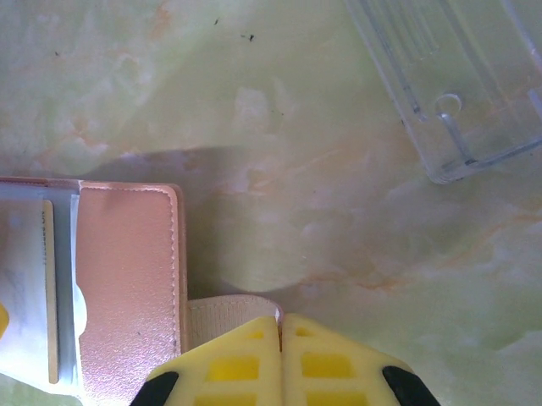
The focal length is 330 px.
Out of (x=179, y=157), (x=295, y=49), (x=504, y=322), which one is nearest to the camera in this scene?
(x=504, y=322)

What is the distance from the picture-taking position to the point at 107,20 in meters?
0.143

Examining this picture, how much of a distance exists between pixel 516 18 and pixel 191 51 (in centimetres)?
10.3

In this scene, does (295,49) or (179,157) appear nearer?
(295,49)

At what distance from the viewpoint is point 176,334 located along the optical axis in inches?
4.29

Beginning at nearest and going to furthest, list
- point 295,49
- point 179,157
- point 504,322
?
1. point 504,322
2. point 295,49
3. point 179,157

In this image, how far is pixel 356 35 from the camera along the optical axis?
10.1 centimetres

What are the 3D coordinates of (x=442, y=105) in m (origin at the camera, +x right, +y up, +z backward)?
(0.047, 0.028, -0.092)

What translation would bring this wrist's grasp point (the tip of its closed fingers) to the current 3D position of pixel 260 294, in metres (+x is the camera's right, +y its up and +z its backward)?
(-0.006, 0.004, -0.025)

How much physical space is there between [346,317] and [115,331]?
82 mm

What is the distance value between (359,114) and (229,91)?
48 millimetres

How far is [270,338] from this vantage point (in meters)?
0.077

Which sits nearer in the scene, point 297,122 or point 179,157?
point 297,122

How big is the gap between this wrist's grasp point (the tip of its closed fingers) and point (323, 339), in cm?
2.0

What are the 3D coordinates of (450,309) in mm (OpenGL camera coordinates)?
(50, -30, -93)

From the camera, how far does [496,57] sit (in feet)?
0.282

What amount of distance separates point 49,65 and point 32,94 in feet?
0.061

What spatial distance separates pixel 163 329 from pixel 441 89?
0.373 ft

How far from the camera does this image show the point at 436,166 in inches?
3.66

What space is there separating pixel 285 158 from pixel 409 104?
0.041 metres

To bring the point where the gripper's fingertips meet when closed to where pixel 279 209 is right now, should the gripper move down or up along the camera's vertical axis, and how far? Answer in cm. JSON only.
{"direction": "up", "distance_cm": 3.4}

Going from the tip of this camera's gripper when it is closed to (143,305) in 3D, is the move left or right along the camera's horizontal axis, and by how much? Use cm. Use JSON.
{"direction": "left", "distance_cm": 4.6}

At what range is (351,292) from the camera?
0.104 m

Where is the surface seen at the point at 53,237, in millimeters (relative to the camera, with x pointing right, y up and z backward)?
(-91, -14, -135)

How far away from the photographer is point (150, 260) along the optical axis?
0.110 metres

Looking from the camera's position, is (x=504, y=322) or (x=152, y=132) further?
(x=152, y=132)

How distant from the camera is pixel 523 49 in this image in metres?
0.084
